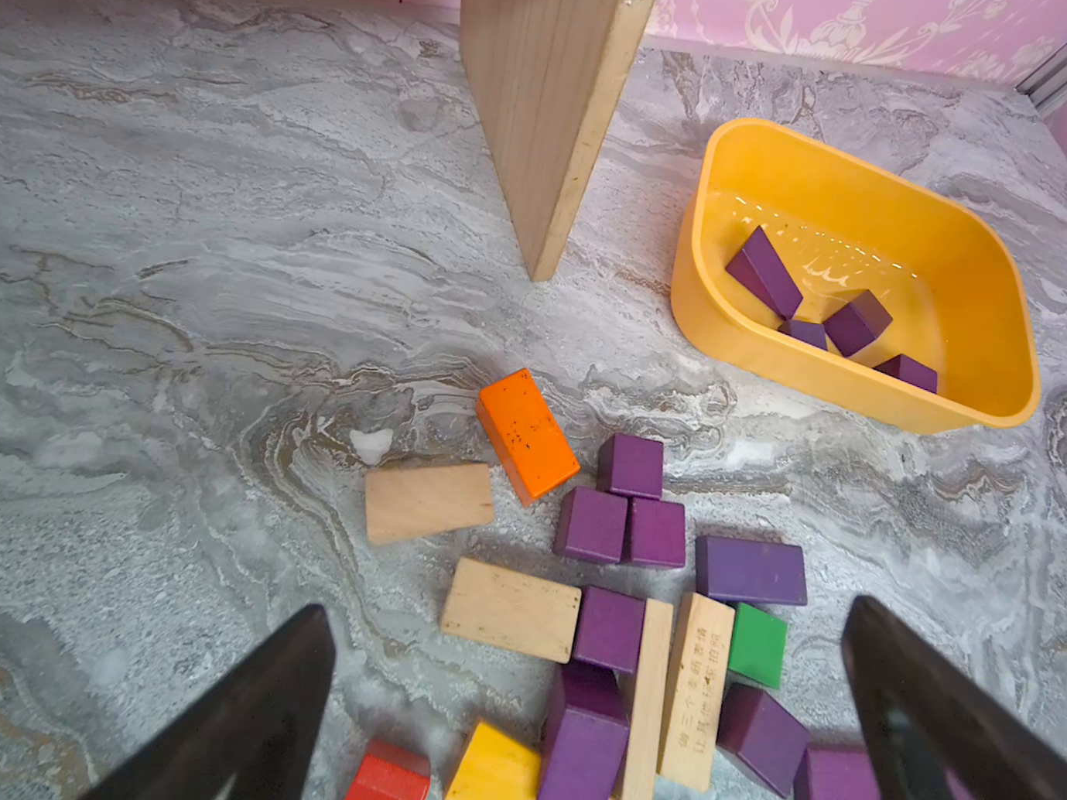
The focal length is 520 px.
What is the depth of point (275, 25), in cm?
37.0
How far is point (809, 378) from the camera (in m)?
0.33
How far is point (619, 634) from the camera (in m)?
0.24
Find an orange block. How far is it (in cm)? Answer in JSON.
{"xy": [527, 435], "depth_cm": 27.0}
